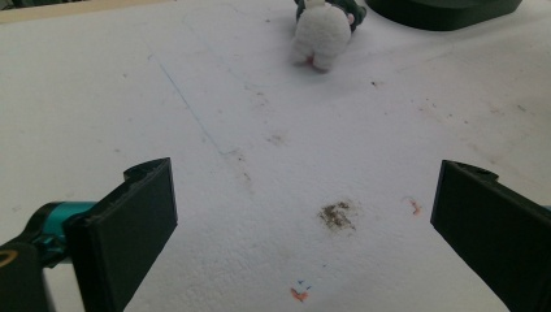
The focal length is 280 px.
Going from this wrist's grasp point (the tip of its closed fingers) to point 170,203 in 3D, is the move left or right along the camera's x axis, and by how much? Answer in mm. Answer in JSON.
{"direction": "left", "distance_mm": 43}

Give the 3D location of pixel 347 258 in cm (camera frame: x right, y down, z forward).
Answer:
(4.2, 5.9, 16.3)

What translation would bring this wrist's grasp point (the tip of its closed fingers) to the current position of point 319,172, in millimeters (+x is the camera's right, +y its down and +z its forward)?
(21, 4, 87)

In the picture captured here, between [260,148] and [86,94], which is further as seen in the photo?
[86,94]

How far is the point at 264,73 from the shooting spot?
0.272m

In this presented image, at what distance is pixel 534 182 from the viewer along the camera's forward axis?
0.213m

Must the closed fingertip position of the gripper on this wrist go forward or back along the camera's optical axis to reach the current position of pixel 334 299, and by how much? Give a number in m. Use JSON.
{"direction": "forward", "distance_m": 0.034}

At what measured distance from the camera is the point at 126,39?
28.9cm

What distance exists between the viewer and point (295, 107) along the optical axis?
24.4 centimetres

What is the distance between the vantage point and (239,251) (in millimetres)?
159

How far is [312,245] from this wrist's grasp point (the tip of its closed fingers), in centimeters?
7.0

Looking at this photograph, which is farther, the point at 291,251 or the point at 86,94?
the point at 86,94

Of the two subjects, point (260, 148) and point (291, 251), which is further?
point (260, 148)

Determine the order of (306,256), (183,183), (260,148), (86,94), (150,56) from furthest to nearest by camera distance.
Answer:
(150,56), (86,94), (260,148), (183,183), (306,256)

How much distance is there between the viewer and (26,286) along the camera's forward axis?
0.052 meters

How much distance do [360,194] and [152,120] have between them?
0.541 feet

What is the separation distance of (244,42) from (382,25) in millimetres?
191

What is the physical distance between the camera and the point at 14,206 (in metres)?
0.164

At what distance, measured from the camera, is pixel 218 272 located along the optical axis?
0.151m

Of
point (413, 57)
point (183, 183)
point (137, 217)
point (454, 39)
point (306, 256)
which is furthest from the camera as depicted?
point (454, 39)

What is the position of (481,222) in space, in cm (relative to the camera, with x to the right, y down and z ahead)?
(5.6, 1.8, 7.6)

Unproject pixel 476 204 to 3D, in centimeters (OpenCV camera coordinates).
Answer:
(5.6, 1.4, 7.8)

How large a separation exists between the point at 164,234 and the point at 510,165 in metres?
0.261

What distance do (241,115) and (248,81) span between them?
1.85 inches

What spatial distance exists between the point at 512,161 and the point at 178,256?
0.854 ft

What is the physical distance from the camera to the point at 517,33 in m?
0.394

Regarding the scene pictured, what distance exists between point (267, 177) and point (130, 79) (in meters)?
0.157
